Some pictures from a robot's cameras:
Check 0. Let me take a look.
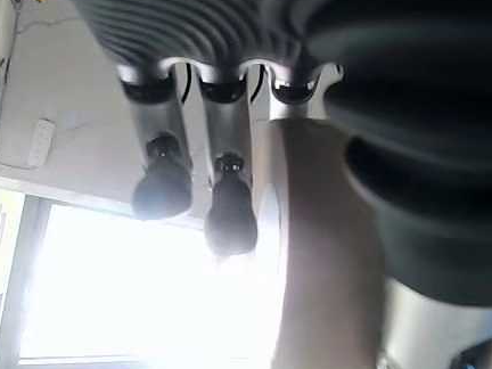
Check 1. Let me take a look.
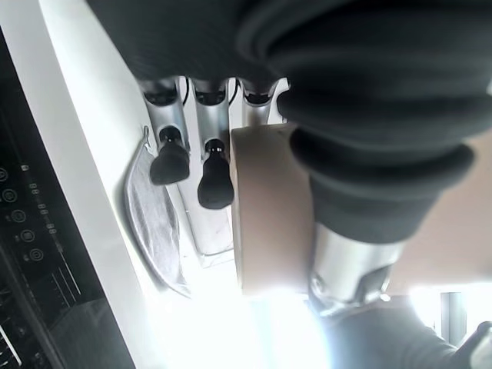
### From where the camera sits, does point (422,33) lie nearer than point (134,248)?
Yep

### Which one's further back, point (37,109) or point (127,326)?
Point (127,326)

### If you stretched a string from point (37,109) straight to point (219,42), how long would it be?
Approx. 23.1 cm

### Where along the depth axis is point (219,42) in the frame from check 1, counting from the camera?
Approx. 6.1 cm

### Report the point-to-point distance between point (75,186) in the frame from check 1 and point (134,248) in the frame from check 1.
Approx. 8.2 cm

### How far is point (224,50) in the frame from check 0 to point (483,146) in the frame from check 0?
Approx. 6.2 cm

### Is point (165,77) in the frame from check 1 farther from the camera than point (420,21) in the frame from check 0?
Yep

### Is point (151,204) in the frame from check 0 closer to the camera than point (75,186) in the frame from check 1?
Yep

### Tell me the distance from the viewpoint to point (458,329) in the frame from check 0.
Approx. 6.4 cm

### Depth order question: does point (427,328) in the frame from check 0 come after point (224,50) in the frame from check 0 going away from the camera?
Nope

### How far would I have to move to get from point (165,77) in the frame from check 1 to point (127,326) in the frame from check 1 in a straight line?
Approx. 27.1 cm

